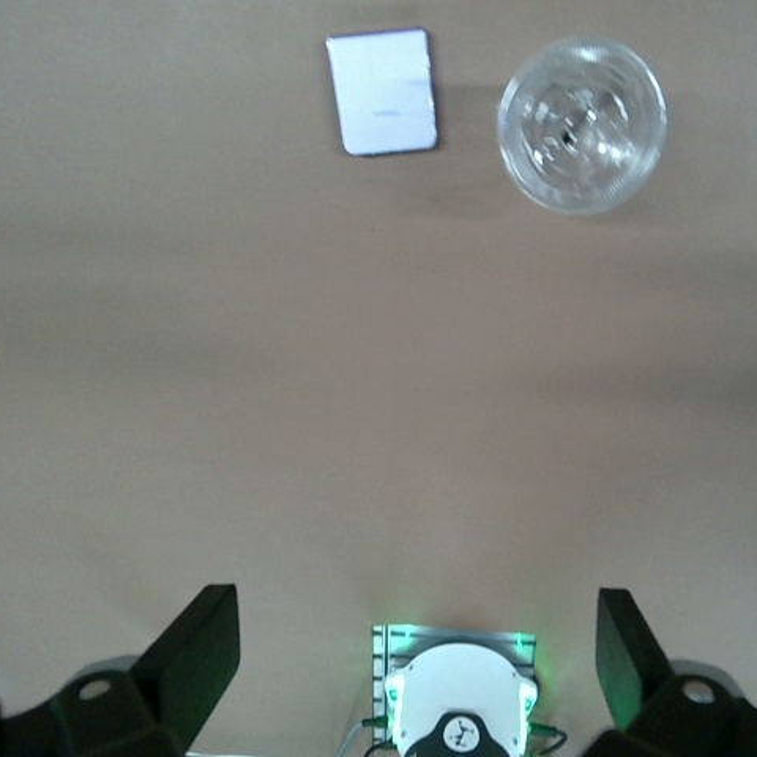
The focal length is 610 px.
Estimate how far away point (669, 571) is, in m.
0.684
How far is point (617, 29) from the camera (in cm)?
46.5
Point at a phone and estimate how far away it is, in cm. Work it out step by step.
Position in the image: (380, 92)
Opposite edges: (334, 98), (433, 87)
Size in the image = √((433 - 334)² + (98 - 87)²) = 100 px
True size ≈ 7.9 cm
Distance = focal length · true size / size in the image = 610 · 7.9 / 100 = 48.2 cm
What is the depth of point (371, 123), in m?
0.489
